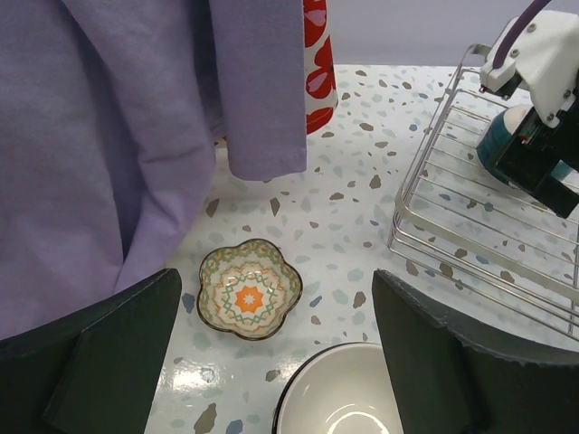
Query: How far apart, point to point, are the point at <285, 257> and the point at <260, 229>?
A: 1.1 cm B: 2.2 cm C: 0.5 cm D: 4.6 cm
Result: D
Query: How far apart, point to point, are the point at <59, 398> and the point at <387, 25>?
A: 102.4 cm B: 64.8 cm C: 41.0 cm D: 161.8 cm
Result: B
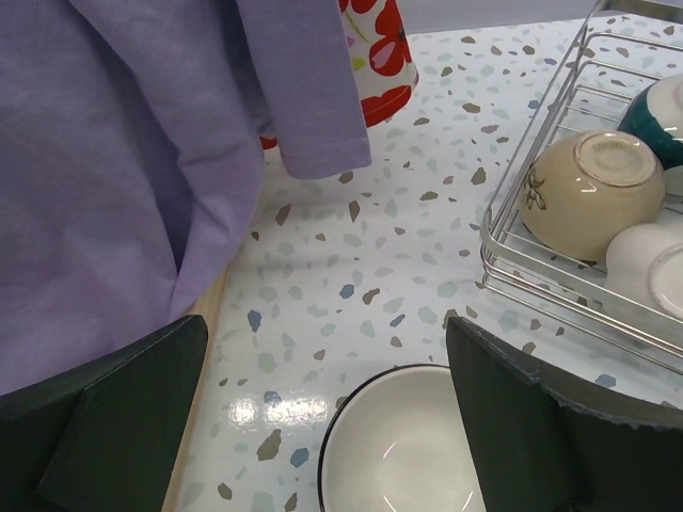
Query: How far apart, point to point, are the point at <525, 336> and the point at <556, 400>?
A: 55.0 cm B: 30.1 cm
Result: B
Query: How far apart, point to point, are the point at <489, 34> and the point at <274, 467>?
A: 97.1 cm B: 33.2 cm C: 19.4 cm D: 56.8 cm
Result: D
